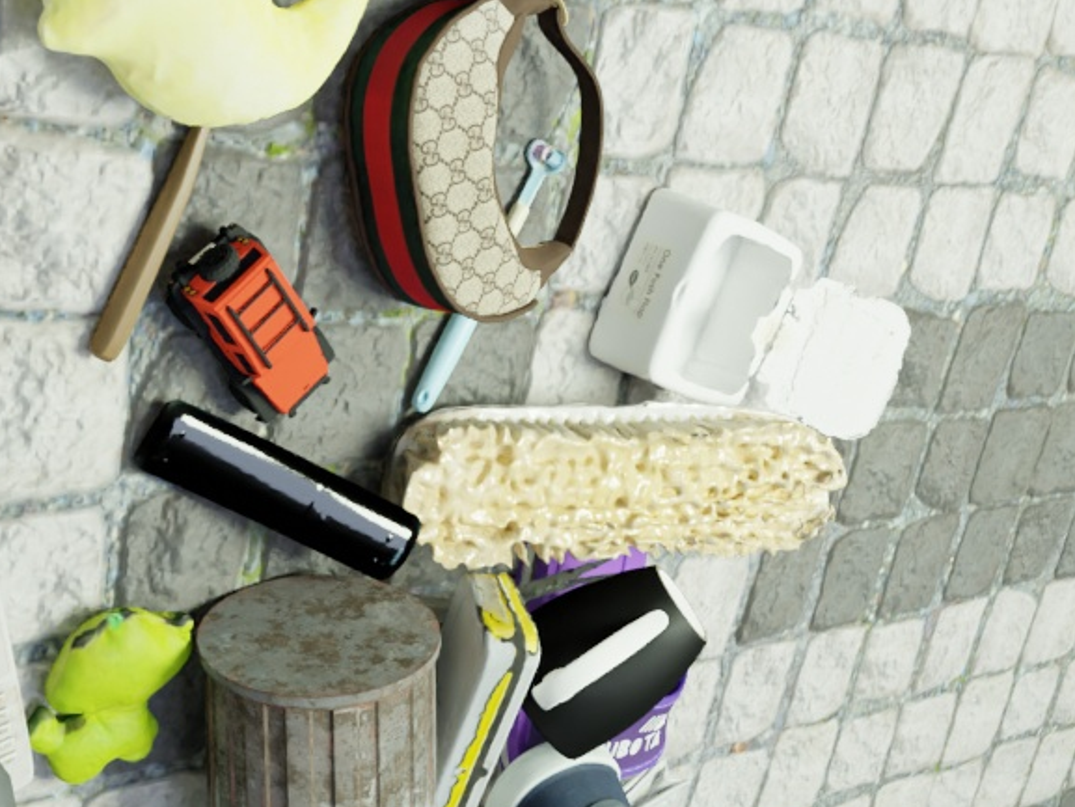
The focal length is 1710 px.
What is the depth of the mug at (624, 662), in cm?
93.9
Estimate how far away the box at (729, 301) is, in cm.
100.6
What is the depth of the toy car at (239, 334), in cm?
79.9
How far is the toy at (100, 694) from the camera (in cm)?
84.1
